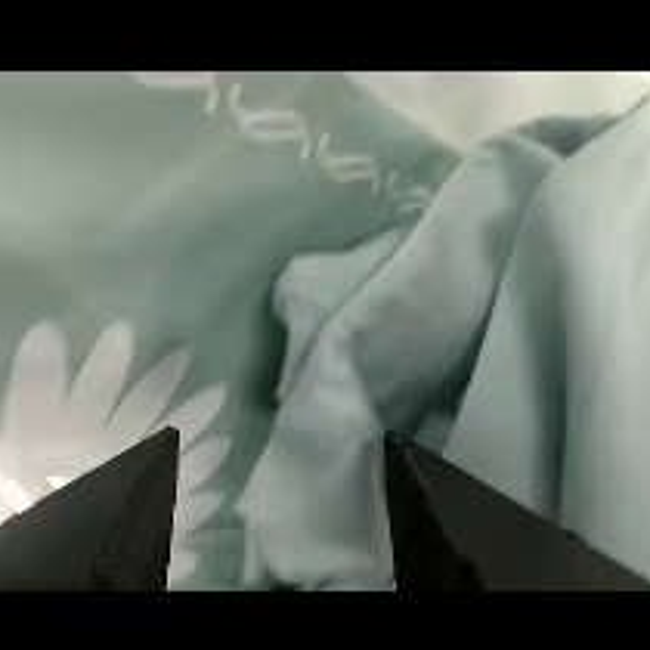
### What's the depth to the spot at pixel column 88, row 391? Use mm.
169

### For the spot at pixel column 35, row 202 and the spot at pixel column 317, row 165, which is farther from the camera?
spot at pixel column 317, row 165

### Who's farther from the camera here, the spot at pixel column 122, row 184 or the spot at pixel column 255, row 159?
spot at pixel column 255, row 159

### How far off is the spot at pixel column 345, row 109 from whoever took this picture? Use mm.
200

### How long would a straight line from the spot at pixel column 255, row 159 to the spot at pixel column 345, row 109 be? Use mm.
33

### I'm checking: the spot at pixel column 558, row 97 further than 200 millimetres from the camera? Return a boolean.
True

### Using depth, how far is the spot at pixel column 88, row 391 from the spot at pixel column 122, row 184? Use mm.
48

